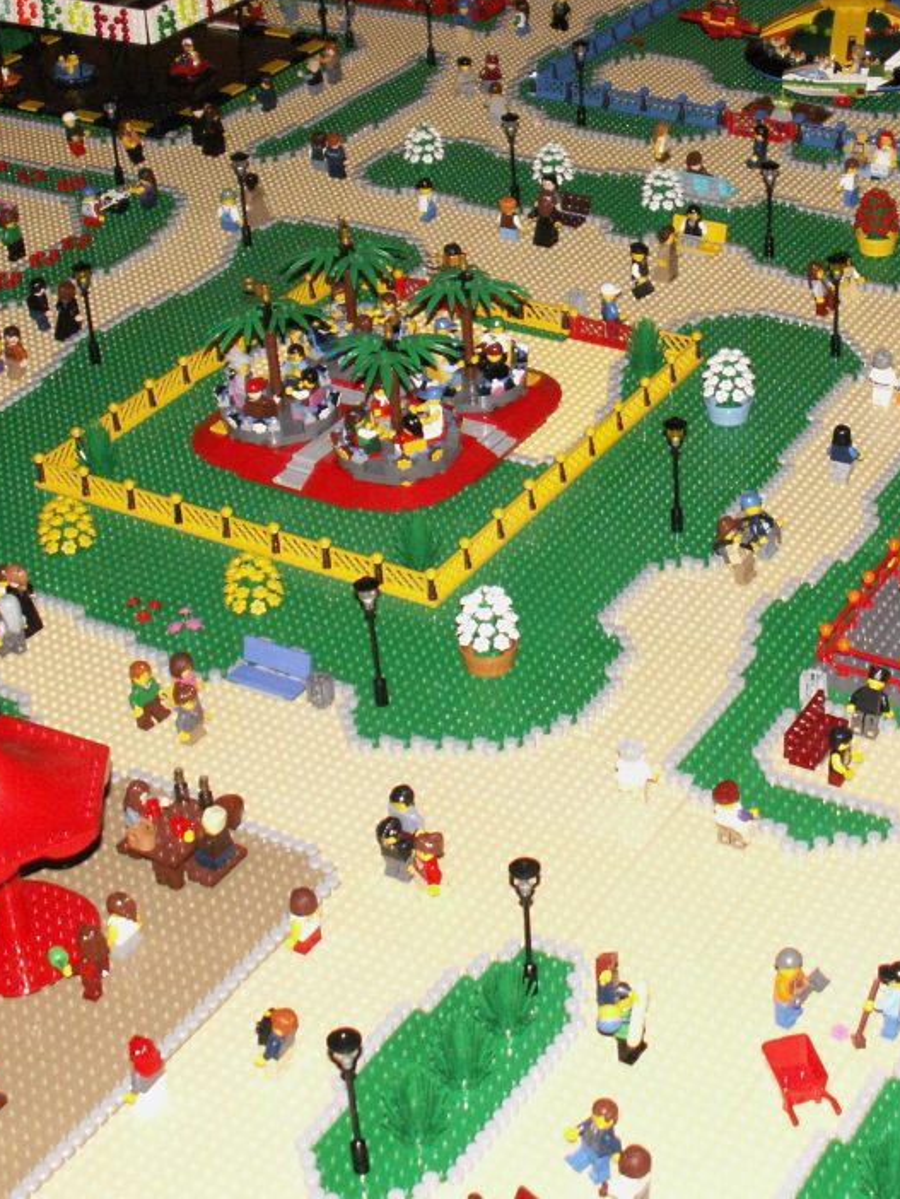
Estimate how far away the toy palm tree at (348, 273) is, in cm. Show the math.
Opposite edges: (408, 247), (346, 323)
Physical size ≈ 7.3 cm
Size in the image = √((408 − 346)² + (323 − 247)²) = 98 px
Focal length ≈ 2210 px
Distance from the camera = focal length × physical size / size in the image = 2210 × 7.3 / 98 = 164.6 cm
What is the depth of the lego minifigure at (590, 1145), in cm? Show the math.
Opposite edges: (610, 1098), (582, 1176)
Physical size ≈ 3.8 cm
Size in the image = √((610 − 582)² + (1176 − 1098)²) = 83 px
Distance from the camera = focal length × physical size / size in the image = 2210 × 3.8 / 83 = 101.2 cm
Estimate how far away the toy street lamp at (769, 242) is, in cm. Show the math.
Opposite edges: (767, 155), (767, 262)
Physical size ≈ 8.8 cm
Size in the image = 262 − 155 = 107 px
Distance from the camera = focal length × physical size / size in the image = 2210 × 8.8 / 107 = 181.8 cm
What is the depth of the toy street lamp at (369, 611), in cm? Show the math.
Opposite edges: (367, 575), (375, 705)
Physical size ≈ 7.5 cm
Size in the image = √((375 − 367)² + (705 − 575)²) = 130 px
Distance from the camera = focal length × physical size / size in the image = 2210 × 7.5 / 130 = 127.5 cm
